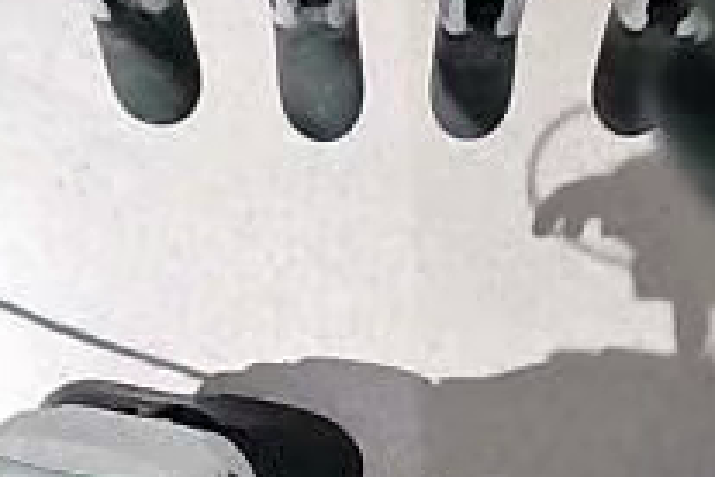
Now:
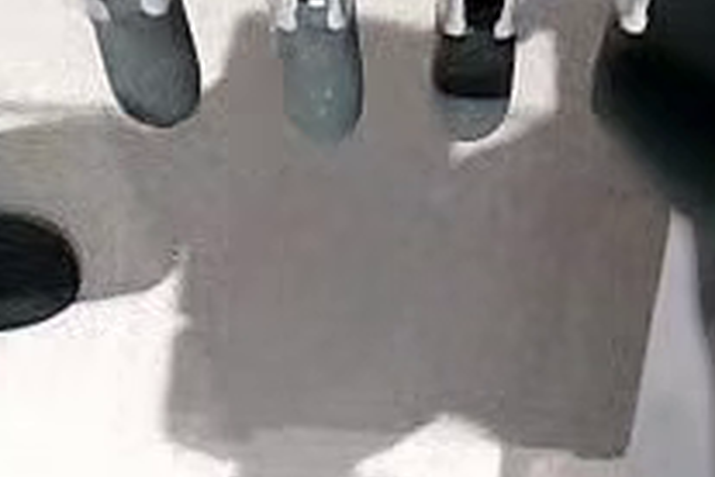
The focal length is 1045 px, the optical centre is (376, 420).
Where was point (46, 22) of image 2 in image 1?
[408, 279]
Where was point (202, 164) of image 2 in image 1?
[494, 430]
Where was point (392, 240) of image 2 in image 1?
out of view
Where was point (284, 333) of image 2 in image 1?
out of view
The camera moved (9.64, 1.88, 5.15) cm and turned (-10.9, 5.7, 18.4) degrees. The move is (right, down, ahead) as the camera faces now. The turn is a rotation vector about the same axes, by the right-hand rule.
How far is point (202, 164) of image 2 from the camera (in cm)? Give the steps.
In image 1: (494, 430)
Lens distortion: small
With the camera's turn undone = (494, 430) rotated by (10.9, -5.7, -18.4) degrees = (357, 211)
Disparity in x = 357 − 202 = 155 px
Pixels from centre = 357 − 376 = -19 px
Depth = (focal length × move right − pixels from centre × move ahead) / disparity = (1045 × 9.64 − (-19) × 5.15) / 155 = (10073.8 − (-97.85)) / 155 = 10171.65 / 155 = 65.6 cm
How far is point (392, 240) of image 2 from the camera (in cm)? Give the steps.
In image 1: out of view, so can't triangulate
Depth by eye ≈ 69.9 cm
